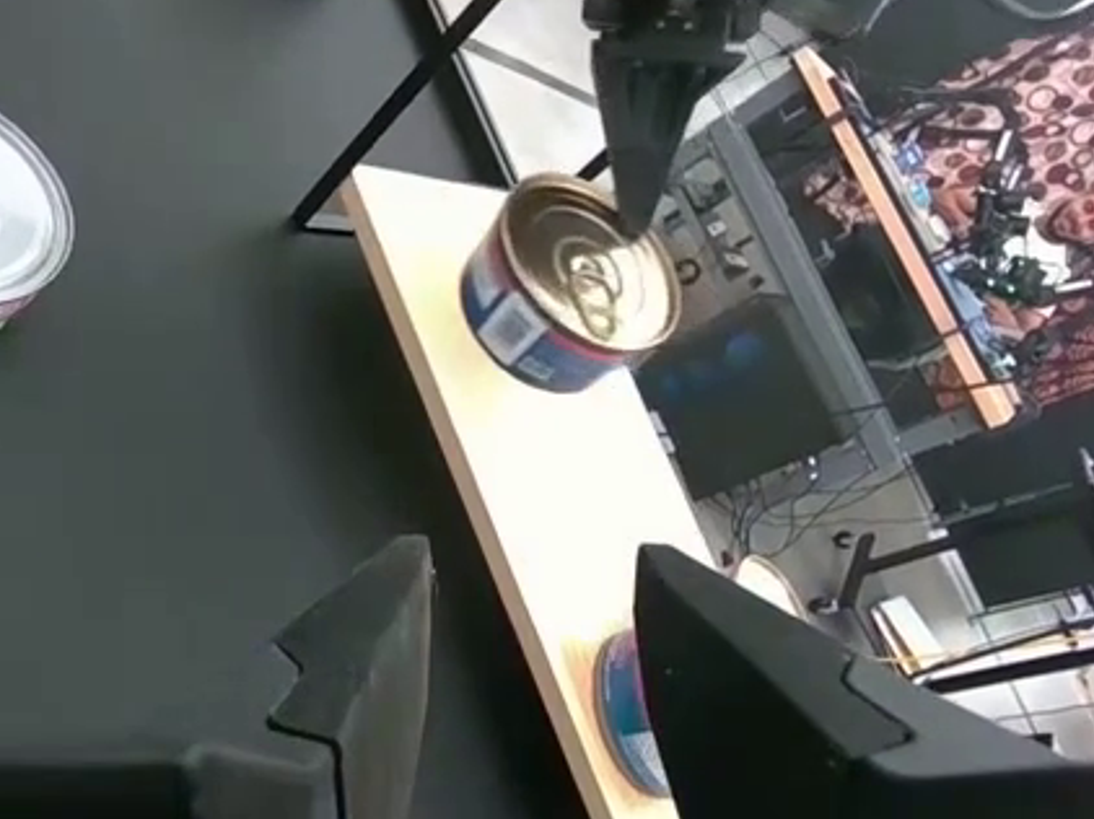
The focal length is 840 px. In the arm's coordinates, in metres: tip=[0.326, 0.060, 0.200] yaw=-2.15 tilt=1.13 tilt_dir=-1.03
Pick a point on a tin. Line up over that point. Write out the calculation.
Tin: at (574, 283)
Spot straight below the gripper: (10, 794)
Offset right in the image ≈ 0.124 m
Offset up in the image ≈ 0.191 m
Image right, in the arm's axes = (cos(yaw), sin(yaw)) = (cos(-2.15), sin(-2.15)) = (-0.547, -0.837)
Image up, in the arm's axes = (-sin(yaw), cos(yaw)) = (0.837, -0.547)
Move = offset right * image right + offset up * image up = 0.124 * (-0.547, -0.837) + 0.191 * (0.837, -0.547) = (0.092, -0.208) m
Target = tip + move = (0.326, 0.060) + (0.092, -0.208) = (0.418, -0.148) m
Length of the move = sqrt(0.092^2 + (-0.208)^2) = 0.227 m
Already lined up (within 0.02 m)? 0.227 >= 0.02, so no
